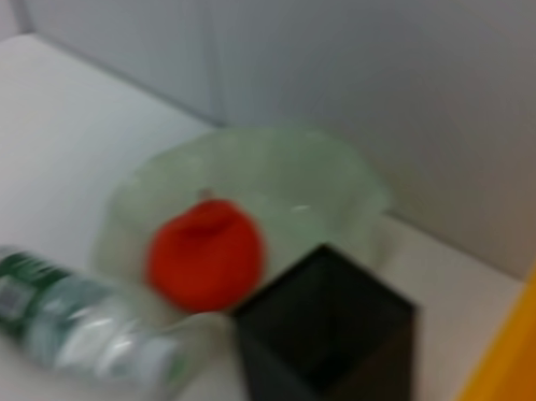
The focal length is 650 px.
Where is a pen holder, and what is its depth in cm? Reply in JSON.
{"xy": [326, 333], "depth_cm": 41.2}
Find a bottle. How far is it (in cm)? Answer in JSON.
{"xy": [69, 318], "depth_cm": 42.2}
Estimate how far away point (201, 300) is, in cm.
45.6
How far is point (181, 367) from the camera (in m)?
0.41
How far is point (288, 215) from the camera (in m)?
0.54
